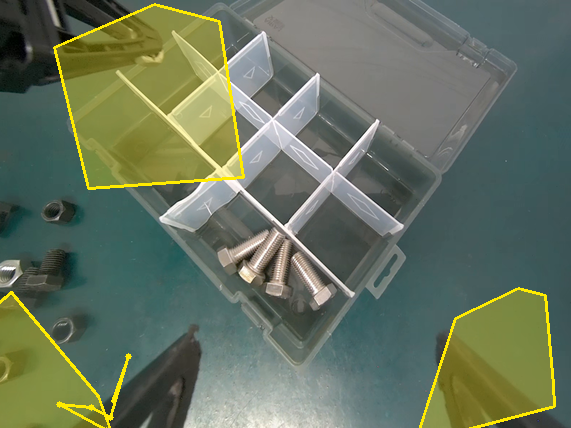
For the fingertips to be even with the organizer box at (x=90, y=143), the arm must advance 16.4 centimeters.
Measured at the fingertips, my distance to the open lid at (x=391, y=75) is 31.6 centimeters.
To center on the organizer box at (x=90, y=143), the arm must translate left.
